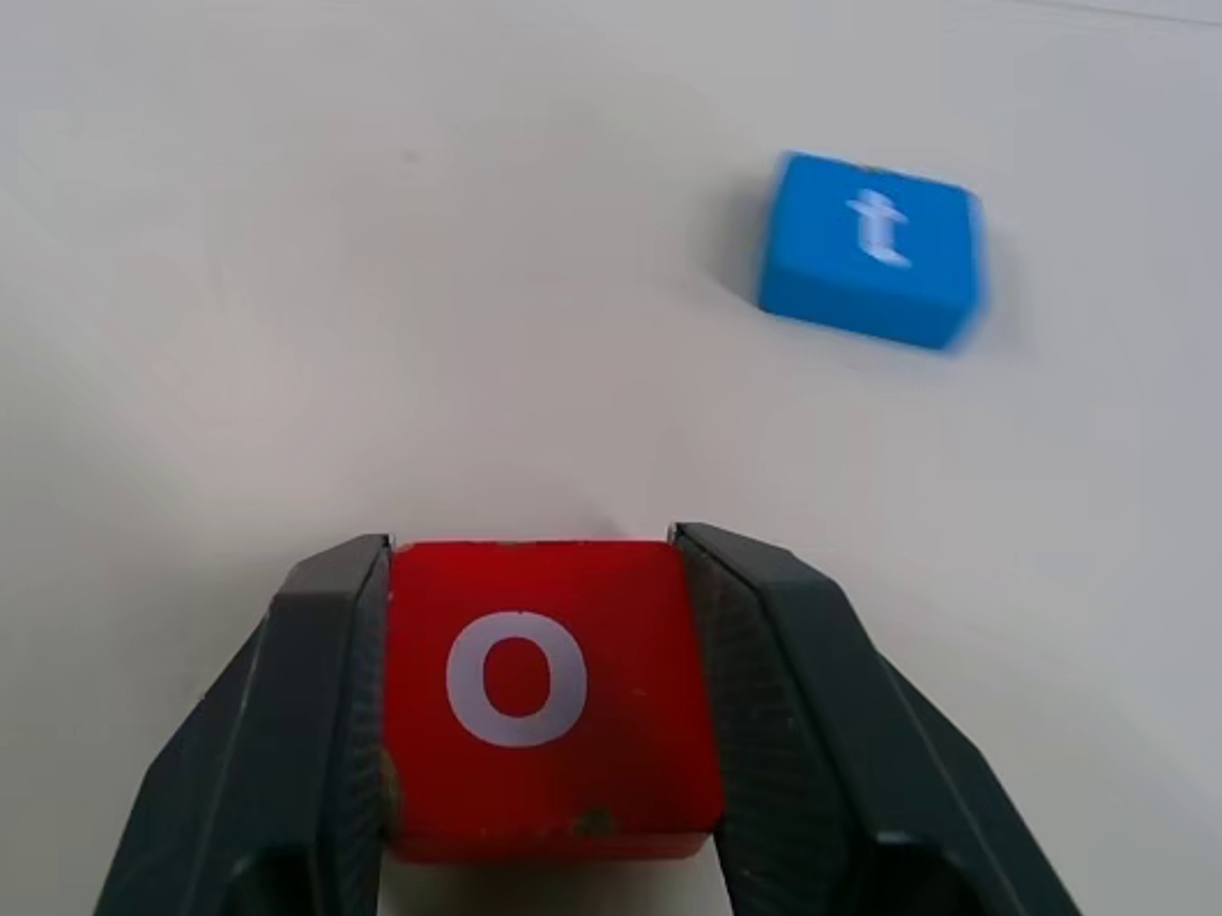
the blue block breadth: 1.3 inches
